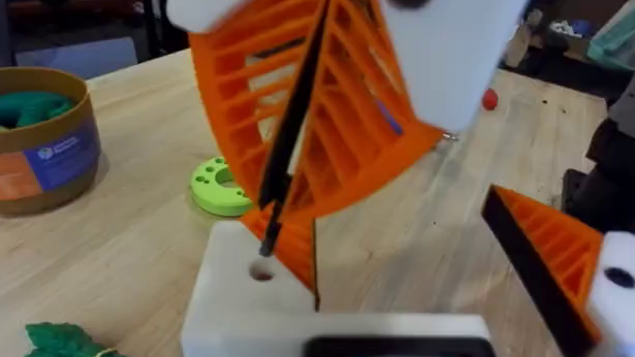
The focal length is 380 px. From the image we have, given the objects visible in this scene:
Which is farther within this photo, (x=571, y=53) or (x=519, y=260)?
(x=571, y=53)

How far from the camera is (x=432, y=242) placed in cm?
40.2

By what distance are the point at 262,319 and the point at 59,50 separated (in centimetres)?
158.4

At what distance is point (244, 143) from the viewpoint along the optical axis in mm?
141

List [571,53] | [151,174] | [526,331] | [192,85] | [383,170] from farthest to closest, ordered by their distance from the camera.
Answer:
[571,53] > [192,85] > [151,174] > [526,331] > [383,170]

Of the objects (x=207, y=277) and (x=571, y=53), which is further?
(x=571, y=53)

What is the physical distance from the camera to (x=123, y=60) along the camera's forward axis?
1.463 meters

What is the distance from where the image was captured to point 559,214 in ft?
0.576

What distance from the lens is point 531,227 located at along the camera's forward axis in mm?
169

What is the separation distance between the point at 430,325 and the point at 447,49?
6.9cm

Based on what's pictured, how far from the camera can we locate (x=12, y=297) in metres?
0.295

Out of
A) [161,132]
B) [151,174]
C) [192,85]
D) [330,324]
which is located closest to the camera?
[330,324]

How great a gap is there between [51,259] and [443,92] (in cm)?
36.2

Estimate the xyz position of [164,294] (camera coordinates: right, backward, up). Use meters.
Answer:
(-0.128, -0.314, -0.098)

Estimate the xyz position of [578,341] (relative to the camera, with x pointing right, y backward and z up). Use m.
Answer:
(0.113, -0.164, -0.070)

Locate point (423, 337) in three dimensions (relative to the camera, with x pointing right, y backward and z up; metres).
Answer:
(0.025, -0.088, -0.037)

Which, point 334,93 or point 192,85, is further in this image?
point 192,85

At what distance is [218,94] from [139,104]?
1.602 feet

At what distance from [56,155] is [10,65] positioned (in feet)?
2.821

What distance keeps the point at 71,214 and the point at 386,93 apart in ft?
1.231

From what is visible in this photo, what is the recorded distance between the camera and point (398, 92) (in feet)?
0.373

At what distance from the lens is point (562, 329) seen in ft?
0.558

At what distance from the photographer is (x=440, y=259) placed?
0.385 metres
